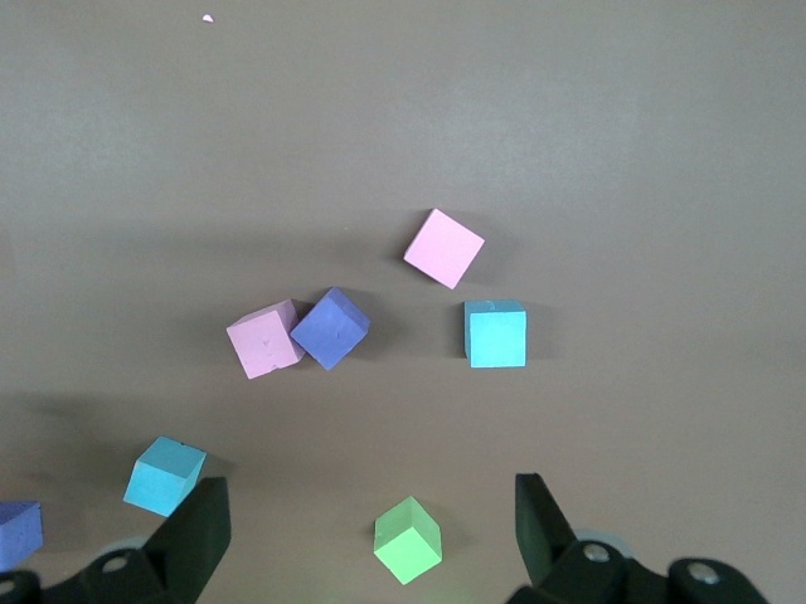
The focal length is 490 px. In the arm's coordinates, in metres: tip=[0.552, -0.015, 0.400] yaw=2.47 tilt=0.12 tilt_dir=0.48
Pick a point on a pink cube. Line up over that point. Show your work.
Pink cube: pixel (443, 248)
Where the gripper would land: (409, 277)
Gap right in the picture ≈ 0.037 m
Gap up in the picture ≈ 0.039 m
Picture right, in the arm's axes = (cos(yaw), sin(yaw)) = (cos(2.47), sin(2.47)) = (-0.783, 0.622)
Picture up, in the arm's axes = (-sin(yaw), cos(yaw)) = (-0.622, -0.783)
Move = gap right × picture right + gap up × picture up = 0.037 × (-0.783, 0.622) + 0.039 × (-0.622, -0.783) = (-0.053, -0.008) m
Goal = tip + move = (0.552, -0.015) + (-0.053, -0.008) = (0.499, -0.023) m
Length of the move = √((-0.053)² + (-0.008)²) = 0.054 m
Lined up before the move (within 0.02 m)? 0.054 ≥ 0.02, so no
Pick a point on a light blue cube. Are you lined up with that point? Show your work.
Light blue cube: pixel (494, 321)
Where the gripper would land: (409, 277)
Gap right in the picture ≈ 0.090 m
Gap up in the picture ≈ -0.037 m
Picture right, in the arm's axes = (cos(yaw), sin(yaw)) = (cos(2.47), sin(2.47)) = (-0.783, 0.622)
Picture up, in the arm's axes = (-sin(yaw), cos(yaw)) = (-0.622, -0.783)
Move = gap right × picture right + gap up × picture up = 0.090 × (-0.783, 0.622) + (-0.037) × (-0.622, -0.783) = (-0.047, 0.085) m
Goal = tip + move = (0.552, -0.015) + (-0.047, 0.085) = (0.505, 0.070) m
Length of the move = √((-0.047)² + 0.085²) = 0.097 m
Lined up (within 0.02 m)? 0.097 ≥ 0.02, so no
